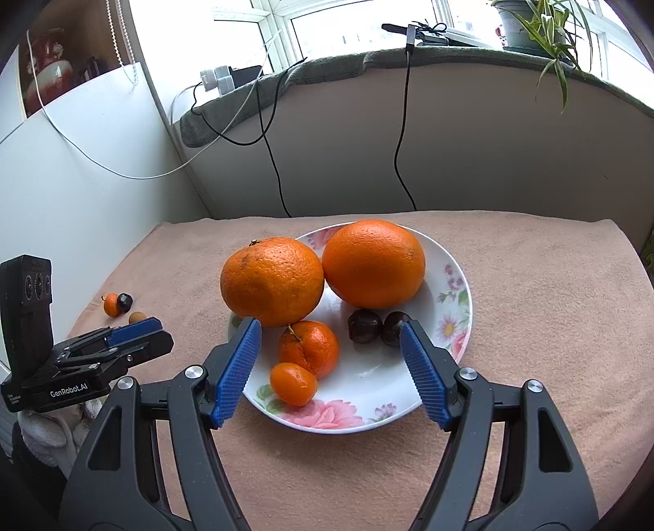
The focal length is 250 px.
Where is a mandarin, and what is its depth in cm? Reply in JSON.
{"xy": [309, 346], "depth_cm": 14.5}
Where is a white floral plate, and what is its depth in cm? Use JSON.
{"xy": [453, 286], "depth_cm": 15.7}
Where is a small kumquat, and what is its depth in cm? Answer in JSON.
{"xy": [292, 384], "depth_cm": 12.3}
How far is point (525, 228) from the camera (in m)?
0.208
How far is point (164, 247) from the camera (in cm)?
37.4
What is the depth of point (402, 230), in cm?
16.2
